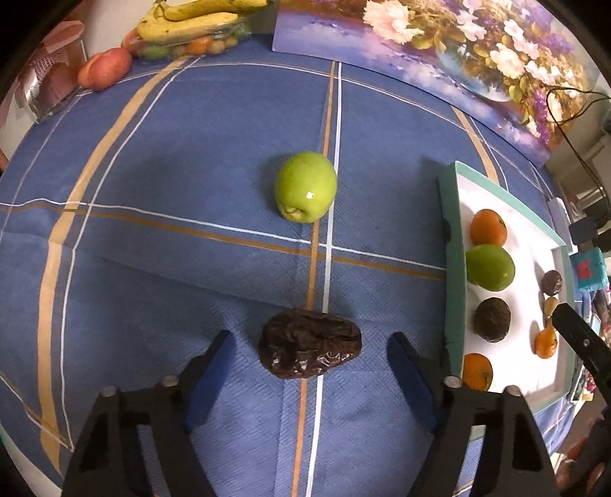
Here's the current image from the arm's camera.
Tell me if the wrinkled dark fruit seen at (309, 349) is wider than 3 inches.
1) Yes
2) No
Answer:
2
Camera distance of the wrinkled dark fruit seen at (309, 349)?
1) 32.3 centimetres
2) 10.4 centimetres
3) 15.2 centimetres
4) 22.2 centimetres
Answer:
2
